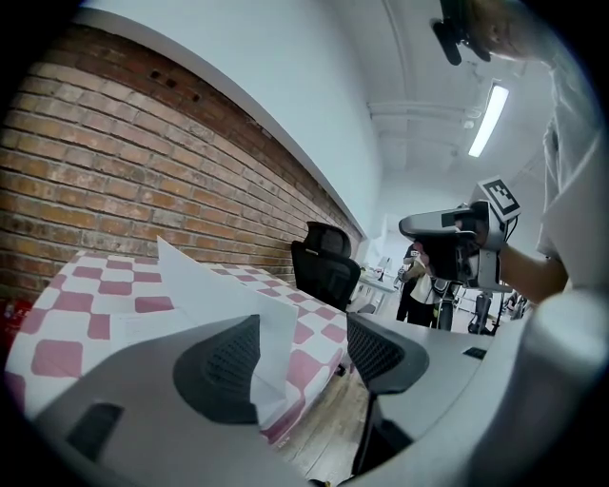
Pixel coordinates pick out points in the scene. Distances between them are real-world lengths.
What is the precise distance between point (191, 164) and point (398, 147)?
319.1 centimetres

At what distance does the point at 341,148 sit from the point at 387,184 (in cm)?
254.3

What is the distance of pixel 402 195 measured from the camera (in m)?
2.707

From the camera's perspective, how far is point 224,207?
1.877 ft

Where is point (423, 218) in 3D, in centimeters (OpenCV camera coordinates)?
(16.7, -3.8, 16.5)

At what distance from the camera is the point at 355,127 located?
1.124 m

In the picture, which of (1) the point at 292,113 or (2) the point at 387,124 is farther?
(2) the point at 387,124

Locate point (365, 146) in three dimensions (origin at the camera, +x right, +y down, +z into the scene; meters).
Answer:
(0.752, -1.203, 1.476)

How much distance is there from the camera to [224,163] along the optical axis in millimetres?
510

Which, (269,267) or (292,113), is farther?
(269,267)

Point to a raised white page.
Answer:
(219, 294)

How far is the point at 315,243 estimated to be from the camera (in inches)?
31.68

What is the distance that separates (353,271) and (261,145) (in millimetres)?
779

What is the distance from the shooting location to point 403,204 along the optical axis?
2686mm

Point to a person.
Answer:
(418,285)

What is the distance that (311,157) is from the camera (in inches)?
29.49

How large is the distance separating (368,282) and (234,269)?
4.961 ft

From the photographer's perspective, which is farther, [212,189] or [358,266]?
[358,266]

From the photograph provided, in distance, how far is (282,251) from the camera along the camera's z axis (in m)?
0.966
